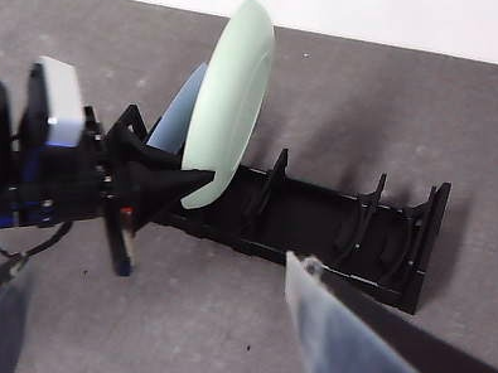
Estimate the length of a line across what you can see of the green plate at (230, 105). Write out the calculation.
Actual size ≈ 19.9 cm
Edges: (193, 208), (261, 5)
Size in pixels = √((261 − 193)² + (208 − 5)²) = 214 px
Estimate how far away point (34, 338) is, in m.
0.637
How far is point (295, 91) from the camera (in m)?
0.831
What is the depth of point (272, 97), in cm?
83.1
